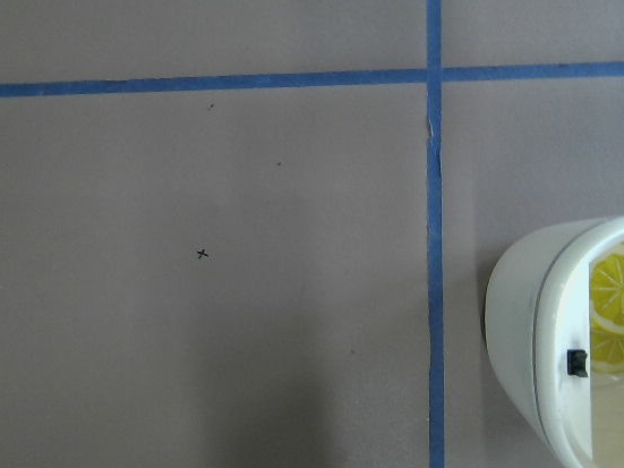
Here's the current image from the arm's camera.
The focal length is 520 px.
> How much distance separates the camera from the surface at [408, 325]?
0.371 m.
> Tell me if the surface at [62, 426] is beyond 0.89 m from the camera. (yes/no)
No.
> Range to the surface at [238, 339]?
0.382 m.
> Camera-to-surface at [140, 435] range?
0.388 m.
